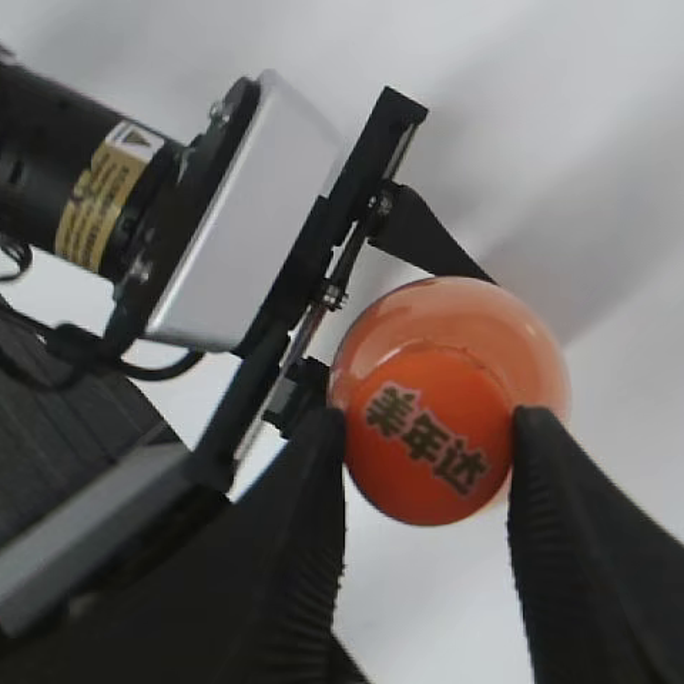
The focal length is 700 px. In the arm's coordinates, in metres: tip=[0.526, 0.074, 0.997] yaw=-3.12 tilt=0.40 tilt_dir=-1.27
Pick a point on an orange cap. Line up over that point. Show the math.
Orange cap: at (428, 443)
Where the gripper would land: (431, 462)
Offset right in the image ≈ 0.001 m
Offset up in the image ≈ 0.006 m
Image right, in the arm's axes = (cos(yaw), sin(yaw)) = (cos(-3.12), sin(-3.12)) = (-1.000, -0.022)
Image up, in the arm's axes = (-sin(yaw), cos(yaw)) = (0.022, -1.000)
Move = offset right × image right + offset up × image up = 0.001 × (-1.000, -0.022) + 0.006 × (0.022, -1.000) = (-0.001, -0.006) m
New position = tip + move = (0.526, 0.074) + (-0.001, -0.006) = (0.525, 0.068) m
Distance to move = √((-0.001)² + (-0.006)²) = 0.006 m
Lined up already (within 0.02 m)? 0.006 < 0.02, so yes
